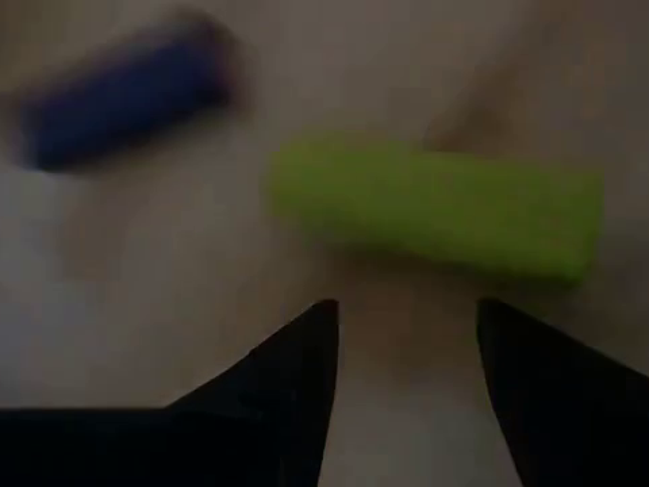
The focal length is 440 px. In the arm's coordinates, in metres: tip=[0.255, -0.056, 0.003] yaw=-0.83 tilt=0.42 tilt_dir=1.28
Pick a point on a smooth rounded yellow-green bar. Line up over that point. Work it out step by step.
Smooth rounded yellow-green bar: at (441, 207)
Spot straight below the gripper: (415, 317)
Gap right in the picture ≈ 0.009 m
Gap up in the picture ≈ 0.027 m
Picture right, in the arm's axes = (cos(yaw), sin(yaw)) = (cos(-0.83), sin(-0.83)) = (0.675, -0.738)
Picture up, in the arm's axes = (-sin(yaw), cos(yaw)) = (0.738, 0.675)
Move = gap right · picture right + gap up · picture up = 0.009 · (0.675, -0.738) + 0.027 · (0.738, 0.675) = (0.026, 0.012) m
Target = tip + move = (0.255, -0.056) + (0.026, 0.012) = (0.281, -0.044) m
Length of the move = √(0.026² + 0.012²) = 0.029 m
Already lined up (within 0.02 m)? 0.029 ≥ 0.02, so no
